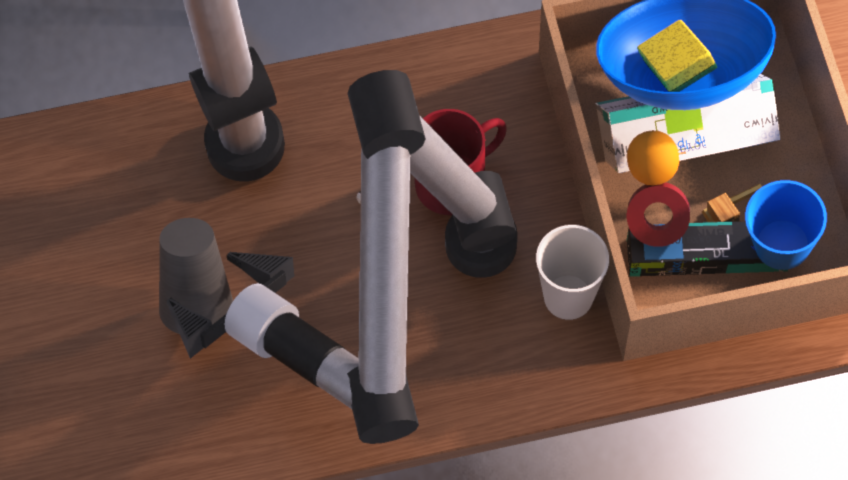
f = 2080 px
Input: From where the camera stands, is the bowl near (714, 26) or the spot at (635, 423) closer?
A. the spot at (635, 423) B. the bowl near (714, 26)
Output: B.
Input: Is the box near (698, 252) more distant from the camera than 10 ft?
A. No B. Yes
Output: A.
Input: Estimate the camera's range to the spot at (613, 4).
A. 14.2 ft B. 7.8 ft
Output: B.
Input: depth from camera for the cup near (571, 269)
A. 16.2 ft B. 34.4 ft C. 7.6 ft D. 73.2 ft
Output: C.
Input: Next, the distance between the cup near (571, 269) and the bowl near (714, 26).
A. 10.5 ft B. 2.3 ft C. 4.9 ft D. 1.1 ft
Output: D.
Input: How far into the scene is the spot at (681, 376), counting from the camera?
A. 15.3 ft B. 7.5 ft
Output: B.
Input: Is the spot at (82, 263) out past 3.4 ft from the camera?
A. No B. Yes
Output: B.
